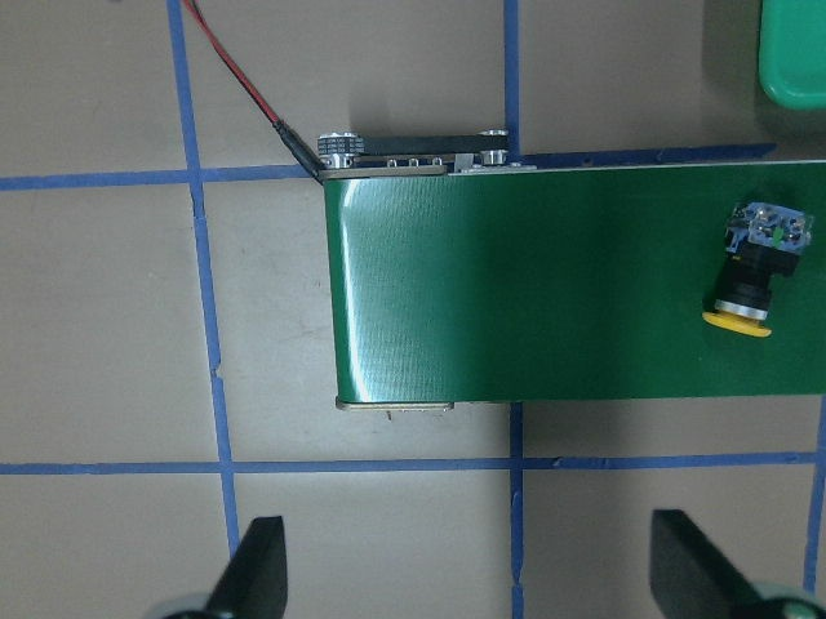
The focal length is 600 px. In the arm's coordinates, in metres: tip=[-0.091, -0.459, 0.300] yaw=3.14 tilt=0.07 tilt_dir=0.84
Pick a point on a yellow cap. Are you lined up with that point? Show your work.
Yellow cap: at (744, 325)
Where the gripper would land: (454, 340)
Offset right in the image ≈ 0.177 m
Offset up in the image ≈ 0.010 m
Image right, in the arm's axes = (cos(yaw), sin(yaw)) = (cos(3.14), sin(3.14)) = (-1.000, 0.002)
Image up, in the arm's axes = (-sin(yaw), cos(yaw)) = (-0.002, -1.000)
Move = offset right × image right + offset up × image up = 0.177 × (-1.000, 0.002) + 0.010 × (-0.002, -1.000) = (-0.177, -0.010) m
Target = tip + move = (-0.091, -0.459) + (-0.177, -0.010) = (-0.268, -0.469) m
Length of the move = √((-0.177)² + (-0.010)²) = 0.177 m
Lined up (within 0.02 m)? 0.177 ≥ 0.02, so no
